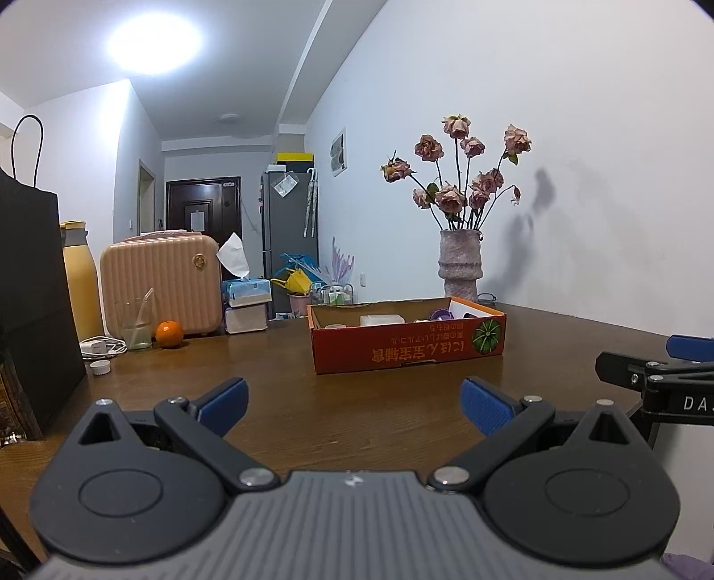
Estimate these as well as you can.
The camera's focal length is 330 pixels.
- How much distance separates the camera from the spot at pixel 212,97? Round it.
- approximately 117 inches
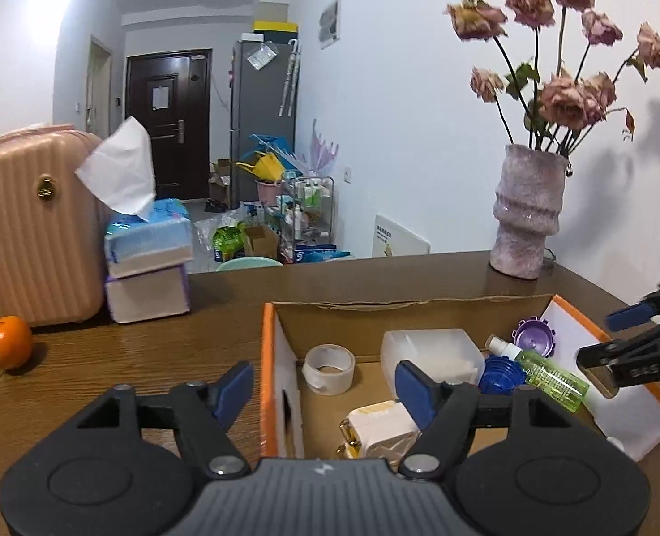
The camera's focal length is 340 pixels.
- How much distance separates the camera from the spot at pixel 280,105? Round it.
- approximately 104 inches
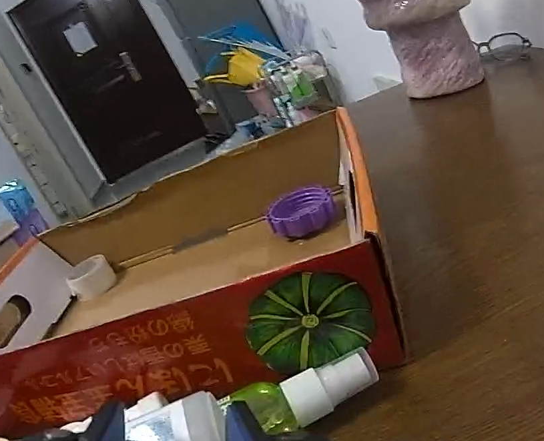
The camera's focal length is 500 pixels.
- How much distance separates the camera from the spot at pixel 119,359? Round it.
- approximately 9 inches
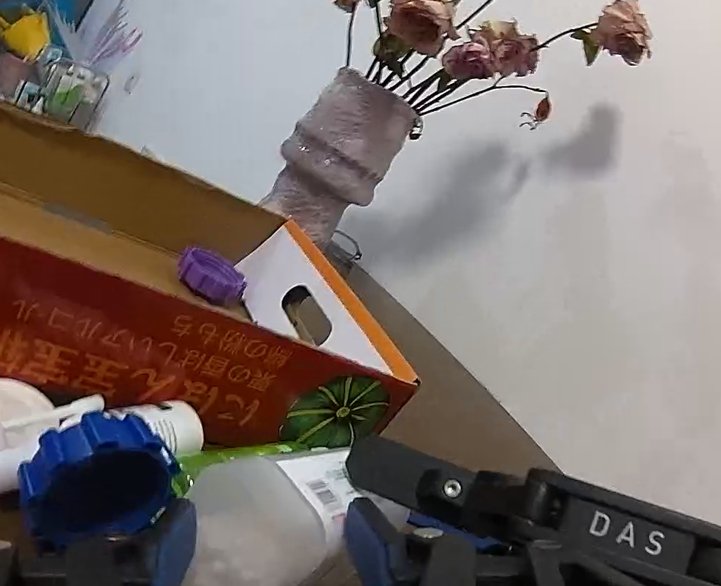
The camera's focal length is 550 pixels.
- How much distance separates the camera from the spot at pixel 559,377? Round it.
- approximately 26 inches
